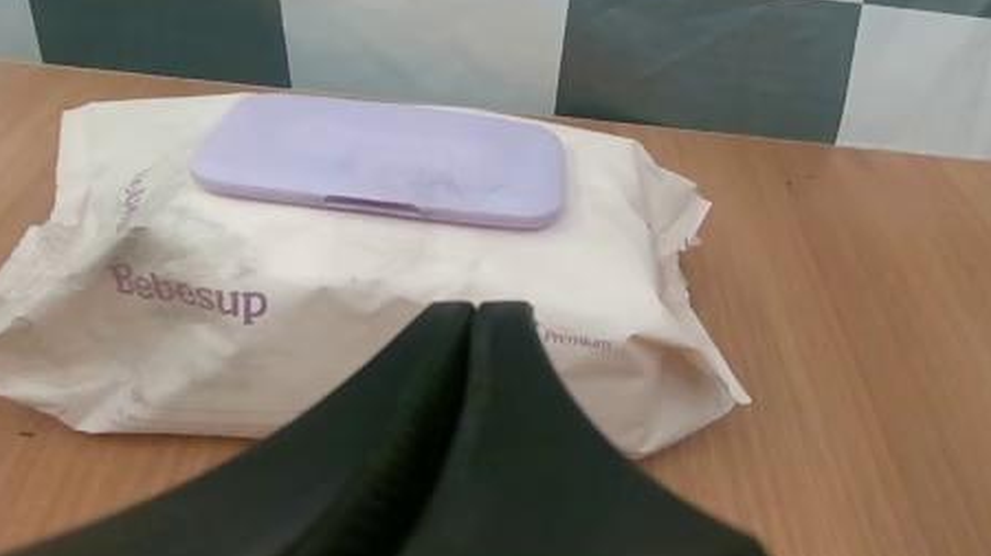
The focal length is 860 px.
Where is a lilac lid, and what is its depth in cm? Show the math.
Location: (381, 157)
Edge pixels: (207, 137), (565, 180)
Size in the image = √((565 − 207)² + (180 − 137)²) = 361 px
Physical size ≈ 10.8 cm
Depth = focal length × physical size / size in the image = 860 × 10.8 / 361 = 25.7 cm
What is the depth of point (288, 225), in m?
0.236
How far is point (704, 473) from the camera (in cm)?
27.2
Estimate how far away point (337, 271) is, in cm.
23.1
